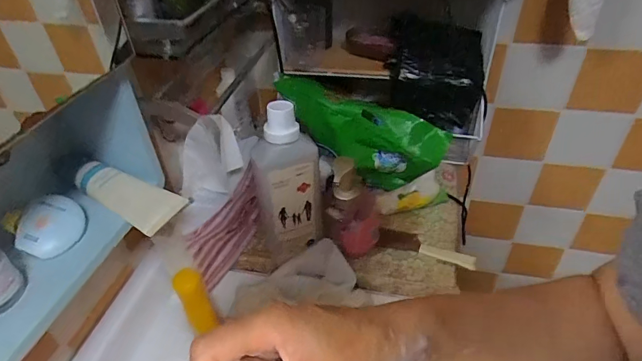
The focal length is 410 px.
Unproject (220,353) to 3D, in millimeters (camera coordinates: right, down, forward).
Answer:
(-57, 99, 235)

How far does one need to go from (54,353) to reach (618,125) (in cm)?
122.7

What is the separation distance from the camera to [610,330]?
1.019 ft

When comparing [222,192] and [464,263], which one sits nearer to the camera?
[222,192]

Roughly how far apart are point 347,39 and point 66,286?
2.289 ft

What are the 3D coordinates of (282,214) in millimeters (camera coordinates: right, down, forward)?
(-58, 52, 620)

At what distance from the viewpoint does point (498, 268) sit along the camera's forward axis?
1.365 m

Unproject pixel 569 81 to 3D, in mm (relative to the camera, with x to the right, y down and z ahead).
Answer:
(608, -241, 1007)

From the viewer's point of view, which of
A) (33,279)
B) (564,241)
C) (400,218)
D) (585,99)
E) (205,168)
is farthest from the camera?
(564,241)

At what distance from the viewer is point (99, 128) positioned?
49.5 cm

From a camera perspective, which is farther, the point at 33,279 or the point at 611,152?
the point at 611,152

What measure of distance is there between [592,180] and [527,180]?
15.7 cm

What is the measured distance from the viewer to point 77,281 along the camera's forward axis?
445 millimetres

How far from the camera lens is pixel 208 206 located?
23.43 inches

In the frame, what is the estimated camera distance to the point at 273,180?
0.579 metres

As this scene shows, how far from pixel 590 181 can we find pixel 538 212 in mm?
163

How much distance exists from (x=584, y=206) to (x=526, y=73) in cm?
47.0

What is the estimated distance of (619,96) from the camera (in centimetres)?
102.6

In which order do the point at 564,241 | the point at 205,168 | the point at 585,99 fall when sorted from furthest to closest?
the point at 564,241 > the point at 585,99 > the point at 205,168

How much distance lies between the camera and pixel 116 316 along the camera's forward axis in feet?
1.938

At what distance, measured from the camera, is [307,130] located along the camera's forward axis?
0.650 metres

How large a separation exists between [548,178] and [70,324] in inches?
44.56

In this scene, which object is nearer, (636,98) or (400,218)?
(400,218)
